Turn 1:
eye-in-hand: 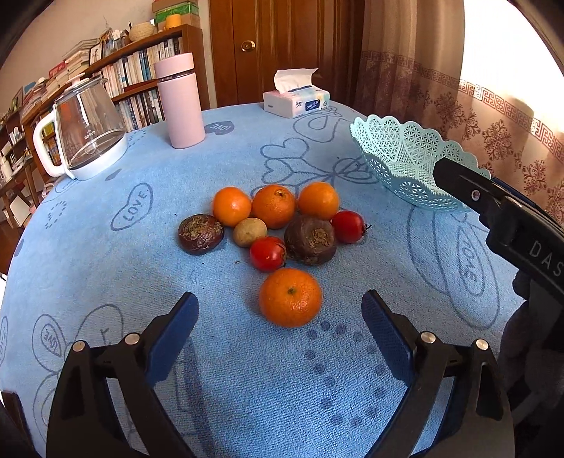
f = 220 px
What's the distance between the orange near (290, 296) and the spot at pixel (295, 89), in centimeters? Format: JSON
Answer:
{"value_cm": 44.6}
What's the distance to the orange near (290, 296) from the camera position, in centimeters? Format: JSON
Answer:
{"value_cm": 12.2}
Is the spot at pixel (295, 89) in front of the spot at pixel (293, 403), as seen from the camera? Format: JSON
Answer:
{"value": false}
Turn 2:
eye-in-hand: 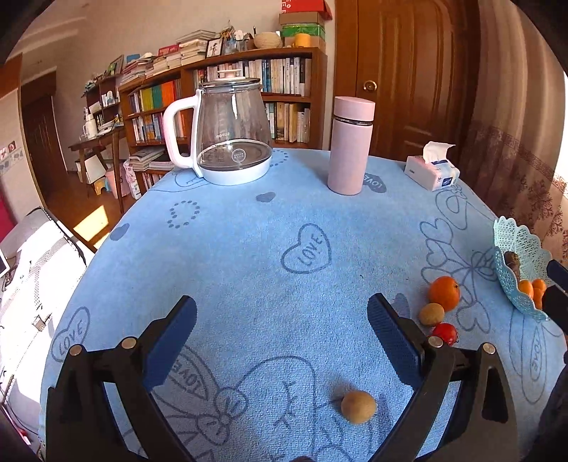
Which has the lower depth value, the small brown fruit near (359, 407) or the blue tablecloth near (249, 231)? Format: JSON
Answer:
{"value": "small brown fruit"}
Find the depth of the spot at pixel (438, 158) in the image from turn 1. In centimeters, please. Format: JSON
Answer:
{"value_cm": 26.8}
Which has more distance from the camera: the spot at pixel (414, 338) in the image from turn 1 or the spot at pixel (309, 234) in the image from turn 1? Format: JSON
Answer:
{"value": "spot at pixel (309, 234) in the image from turn 1"}
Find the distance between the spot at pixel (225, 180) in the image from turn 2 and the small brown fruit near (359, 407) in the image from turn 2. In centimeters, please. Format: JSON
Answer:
{"value_cm": 36.9}
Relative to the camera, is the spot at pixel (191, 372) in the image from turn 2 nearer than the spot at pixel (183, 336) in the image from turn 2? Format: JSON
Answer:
{"value": false}
